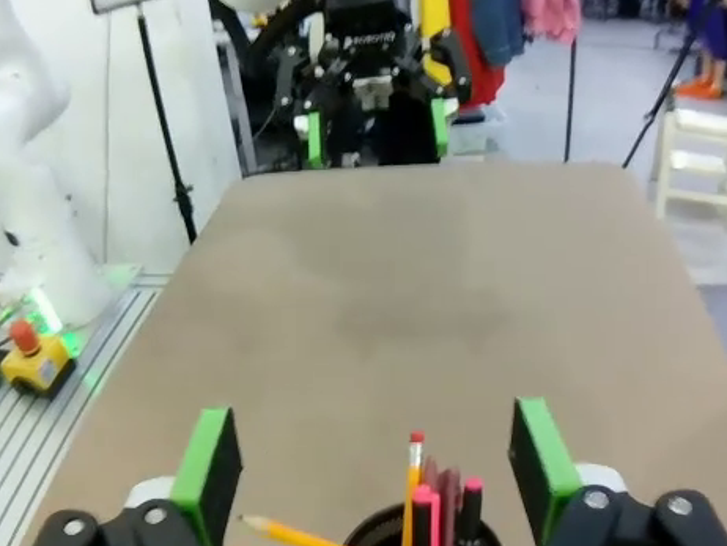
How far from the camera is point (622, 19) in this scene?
5.22 meters

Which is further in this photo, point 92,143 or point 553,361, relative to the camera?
point 92,143

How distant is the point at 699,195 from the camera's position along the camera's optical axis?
2.36 meters

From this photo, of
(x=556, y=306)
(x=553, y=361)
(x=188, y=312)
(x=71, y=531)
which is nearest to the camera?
(x=71, y=531)

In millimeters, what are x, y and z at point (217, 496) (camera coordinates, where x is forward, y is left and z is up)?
(120, 33, -51)

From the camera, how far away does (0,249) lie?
2.18m

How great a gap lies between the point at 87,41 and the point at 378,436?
170.8 centimetres

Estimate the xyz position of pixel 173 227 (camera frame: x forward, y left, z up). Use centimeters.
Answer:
(198.5, 68.5, 16.3)

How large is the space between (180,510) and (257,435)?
0.37 metres

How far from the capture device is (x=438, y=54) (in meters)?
0.43

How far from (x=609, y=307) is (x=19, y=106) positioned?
757mm

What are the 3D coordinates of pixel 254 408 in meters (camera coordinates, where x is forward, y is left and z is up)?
(0.484, 0.095, -0.118)

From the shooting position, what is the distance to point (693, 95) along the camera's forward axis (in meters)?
3.79

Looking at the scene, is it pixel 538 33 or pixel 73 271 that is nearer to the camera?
pixel 73 271

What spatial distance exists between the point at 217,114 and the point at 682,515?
6.919 feet

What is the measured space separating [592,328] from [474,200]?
0.937 ft

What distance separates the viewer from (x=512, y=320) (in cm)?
54.4

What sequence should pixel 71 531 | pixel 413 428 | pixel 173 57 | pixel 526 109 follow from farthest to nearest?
pixel 526 109, pixel 173 57, pixel 413 428, pixel 71 531

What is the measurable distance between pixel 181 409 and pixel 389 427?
0.615 ft

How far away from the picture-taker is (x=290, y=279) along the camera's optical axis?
0.64m

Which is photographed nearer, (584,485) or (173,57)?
(584,485)

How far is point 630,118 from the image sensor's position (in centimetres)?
326.5

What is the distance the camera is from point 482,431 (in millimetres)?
437
